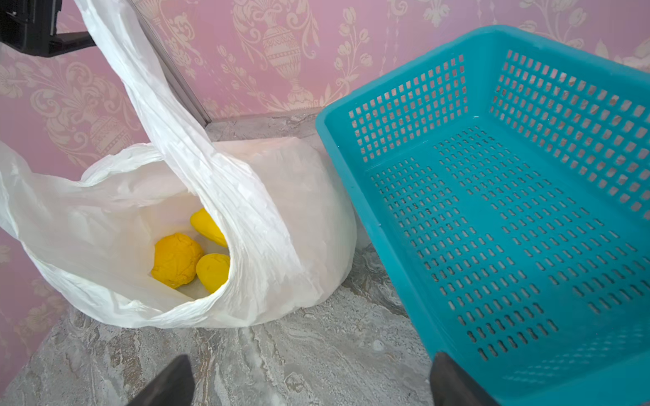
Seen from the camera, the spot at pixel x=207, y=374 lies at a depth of 31.4 cm.
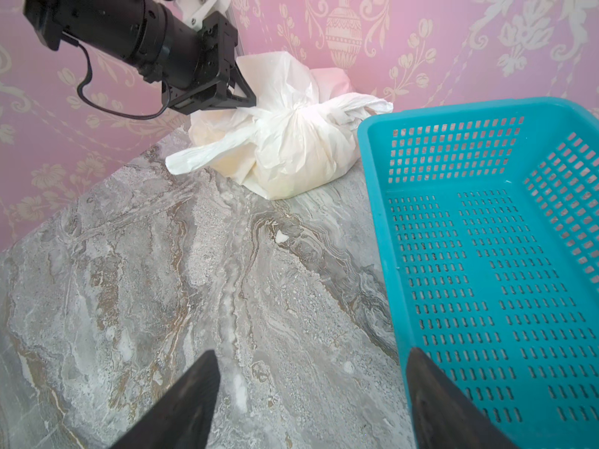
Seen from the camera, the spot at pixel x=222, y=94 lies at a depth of 29.7 cm.
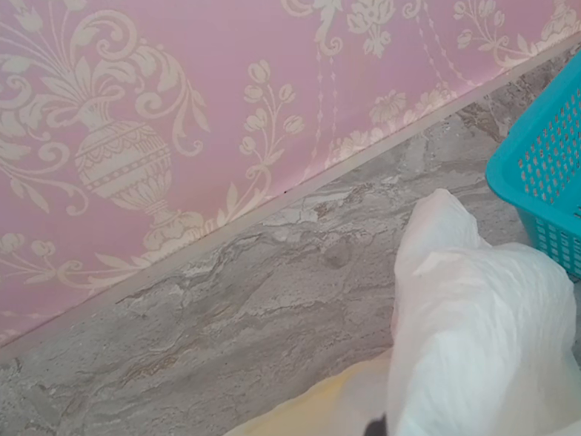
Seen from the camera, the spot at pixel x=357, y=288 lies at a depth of 49.5 cm.
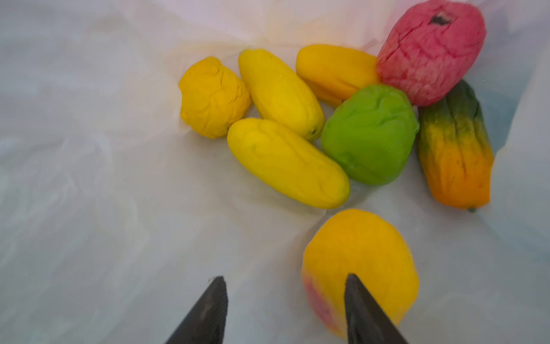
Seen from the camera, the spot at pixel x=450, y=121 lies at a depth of 19.2 cm.
